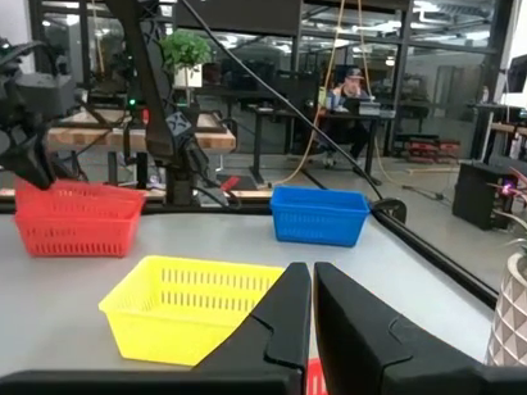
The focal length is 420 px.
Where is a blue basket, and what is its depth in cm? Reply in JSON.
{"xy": [321, 216], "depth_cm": 62.4}
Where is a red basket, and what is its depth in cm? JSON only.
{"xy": [78, 217], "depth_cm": 52.8}
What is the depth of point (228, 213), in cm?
75.1
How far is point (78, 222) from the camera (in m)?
0.527
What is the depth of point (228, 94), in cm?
396.6
